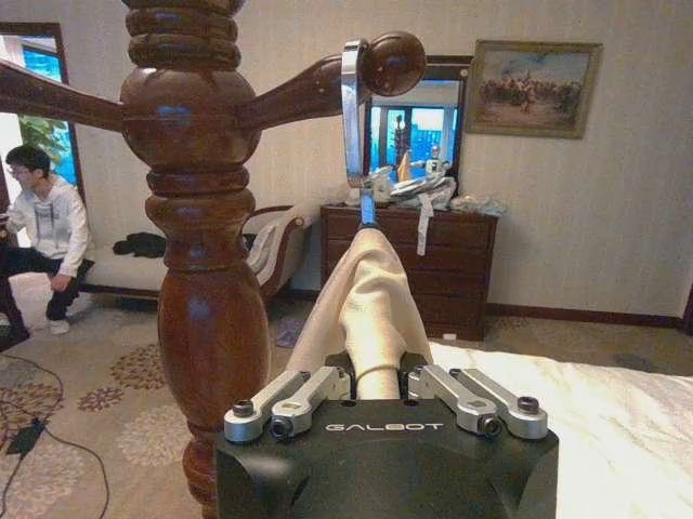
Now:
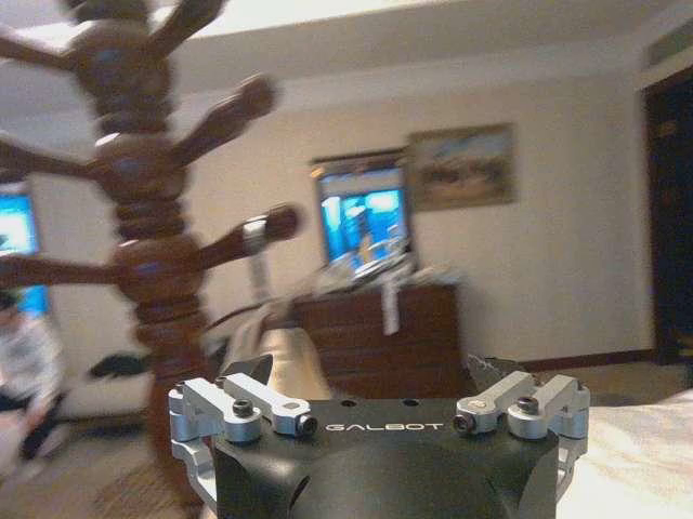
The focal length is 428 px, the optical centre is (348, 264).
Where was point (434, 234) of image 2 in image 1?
[484, 160]
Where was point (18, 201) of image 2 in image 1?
[51, 58]
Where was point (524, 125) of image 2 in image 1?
[615, 49]
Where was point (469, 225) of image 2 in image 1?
[523, 157]
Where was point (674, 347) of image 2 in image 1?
out of view
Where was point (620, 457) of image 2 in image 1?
[648, 426]
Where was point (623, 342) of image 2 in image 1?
[656, 306]
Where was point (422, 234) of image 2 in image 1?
[471, 158]
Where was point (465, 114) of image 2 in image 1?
[548, 25]
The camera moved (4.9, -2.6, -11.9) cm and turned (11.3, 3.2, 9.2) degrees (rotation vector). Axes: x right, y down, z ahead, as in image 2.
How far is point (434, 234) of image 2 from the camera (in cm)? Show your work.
Same point in image 1: (484, 160)
Lens distortion: small
With the camera's turn undone = (484, 160) rotated by (-11.3, -3.2, -9.2) degrees = (443, 230)
Parallax in x = 443 − 434 = 9 px, too small to triangulate
Depth ≈ 343.4 cm
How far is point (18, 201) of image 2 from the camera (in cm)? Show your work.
Same point in image 1: (51, 58)
Lens distortion: small
With the camera's turn undone = (51, 58) rotated by (-11.3, -3.2, -9.2) degrees = (12, 197)
Parallax in x = 12 − 18 = -6 px, too small to triangulate
Depth ≈ 355.7 cm
